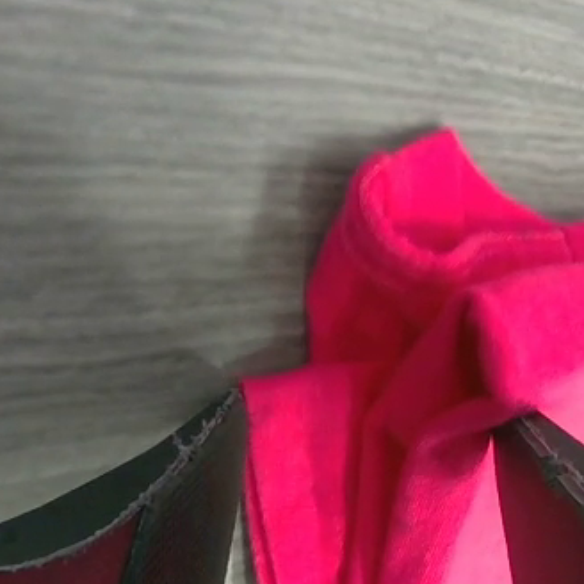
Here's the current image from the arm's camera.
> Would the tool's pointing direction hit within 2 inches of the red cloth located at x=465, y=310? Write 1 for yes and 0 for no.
1
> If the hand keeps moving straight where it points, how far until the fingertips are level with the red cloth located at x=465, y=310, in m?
0.013
